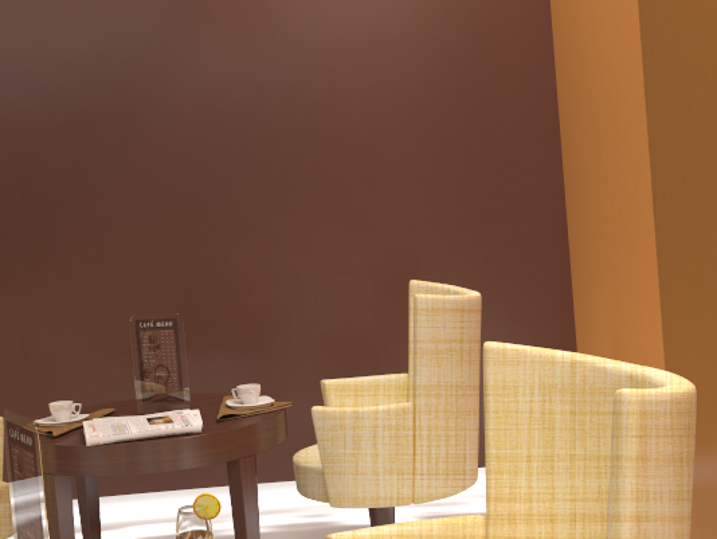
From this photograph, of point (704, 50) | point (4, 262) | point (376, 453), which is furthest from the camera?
point (4, 262)

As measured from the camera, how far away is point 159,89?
5.23 metres

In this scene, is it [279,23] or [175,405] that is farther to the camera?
[279,23]

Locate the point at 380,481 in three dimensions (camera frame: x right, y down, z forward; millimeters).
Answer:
(67, 670, 3796)

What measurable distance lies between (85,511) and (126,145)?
5.88 ft

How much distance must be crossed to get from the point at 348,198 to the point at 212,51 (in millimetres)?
886

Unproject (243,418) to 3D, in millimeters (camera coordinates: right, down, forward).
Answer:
(-358, 465, 3700)

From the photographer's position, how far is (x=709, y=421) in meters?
3.40

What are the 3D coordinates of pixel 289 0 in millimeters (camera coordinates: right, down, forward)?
(-306, -1186, 5250)

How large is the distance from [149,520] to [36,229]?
4.55ft

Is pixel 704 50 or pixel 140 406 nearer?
pixel 704 50

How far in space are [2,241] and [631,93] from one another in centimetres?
278

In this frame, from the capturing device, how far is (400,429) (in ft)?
12.4

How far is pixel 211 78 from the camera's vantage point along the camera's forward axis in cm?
525

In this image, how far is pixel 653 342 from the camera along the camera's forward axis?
3965mm

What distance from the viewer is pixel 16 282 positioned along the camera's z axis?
519 centimetres

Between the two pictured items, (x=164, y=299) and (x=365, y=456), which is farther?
(x=164, y=299)

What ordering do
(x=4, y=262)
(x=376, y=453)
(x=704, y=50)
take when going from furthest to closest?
(x=4, y=262) > (x=376, y=453) > (x=704, y=50)

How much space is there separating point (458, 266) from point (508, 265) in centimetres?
22

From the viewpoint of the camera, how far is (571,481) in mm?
2299

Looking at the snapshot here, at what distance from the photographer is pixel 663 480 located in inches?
70.6

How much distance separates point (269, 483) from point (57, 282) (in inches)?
52.4

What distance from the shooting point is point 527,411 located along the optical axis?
2.36m
